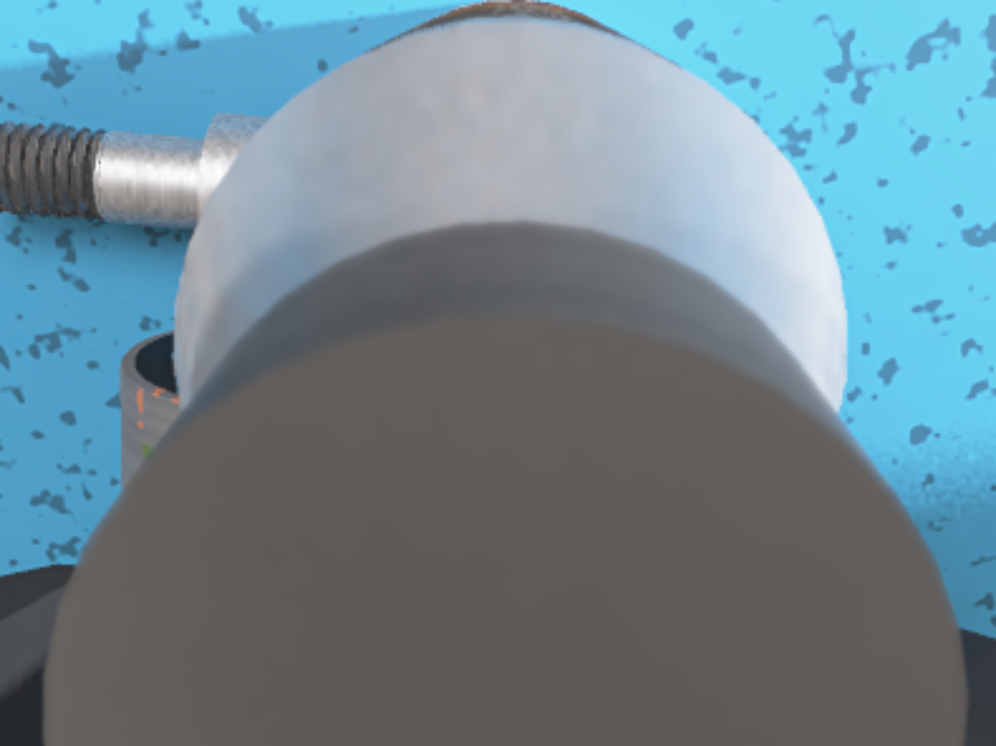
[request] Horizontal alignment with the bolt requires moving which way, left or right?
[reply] left
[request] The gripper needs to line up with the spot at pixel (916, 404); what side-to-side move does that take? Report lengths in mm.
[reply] right: 67 millimeters
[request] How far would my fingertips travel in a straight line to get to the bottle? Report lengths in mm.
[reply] 93 millimeters
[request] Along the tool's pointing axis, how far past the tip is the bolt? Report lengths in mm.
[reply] 28 millimeters
